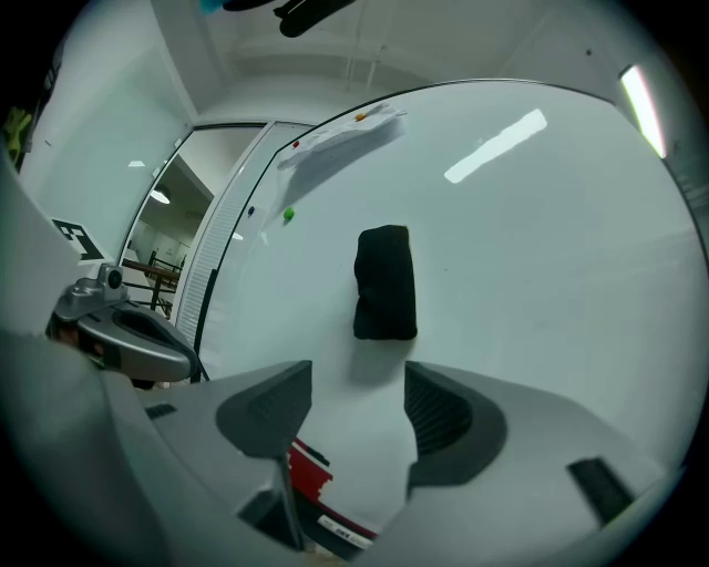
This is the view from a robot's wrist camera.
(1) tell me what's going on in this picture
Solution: a gripper with two grey and black jaws is facing a big glossy whiteboard with a dark rectangular object on it. some paper and small colourful magnets are on the board's upper left. off to the left there's a doorway or window looking into another room.
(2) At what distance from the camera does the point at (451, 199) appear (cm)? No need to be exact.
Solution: 16
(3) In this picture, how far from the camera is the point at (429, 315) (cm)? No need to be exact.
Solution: 14
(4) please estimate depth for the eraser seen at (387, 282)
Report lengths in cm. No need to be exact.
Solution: 13
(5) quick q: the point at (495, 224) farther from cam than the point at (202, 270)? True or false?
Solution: false
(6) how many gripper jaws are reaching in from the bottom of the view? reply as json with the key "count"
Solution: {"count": 2}
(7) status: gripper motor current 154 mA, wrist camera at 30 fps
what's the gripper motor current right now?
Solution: the gripper motor current is 154 mA.
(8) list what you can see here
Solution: a whiteboard, a black rectangular object, some white paper, small coloured magnets, a gripper, a black and white marker tag and a bright ceiling light.
